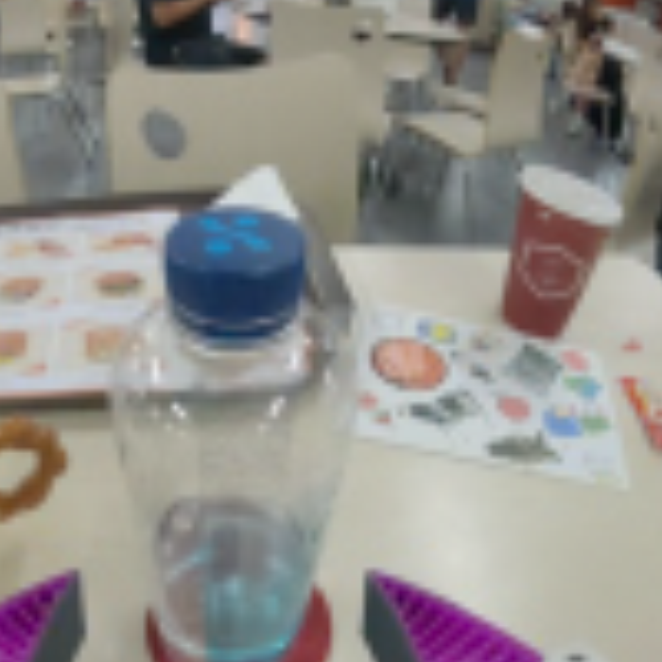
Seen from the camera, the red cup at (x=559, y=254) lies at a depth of 412 mm.
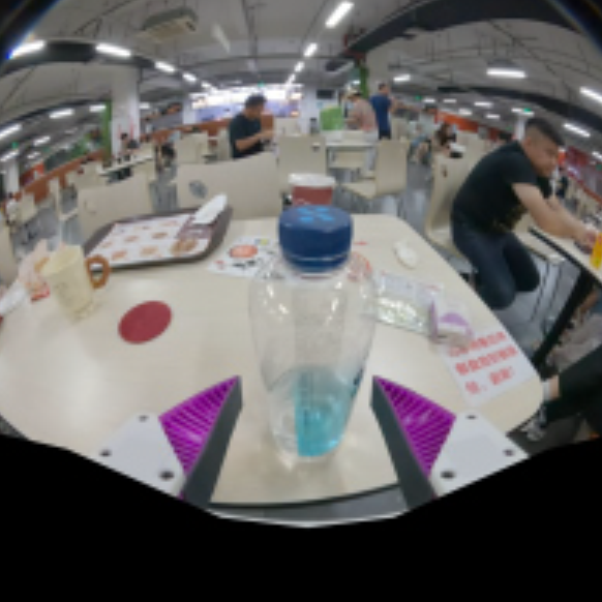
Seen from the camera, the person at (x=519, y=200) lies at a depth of 720 mm.
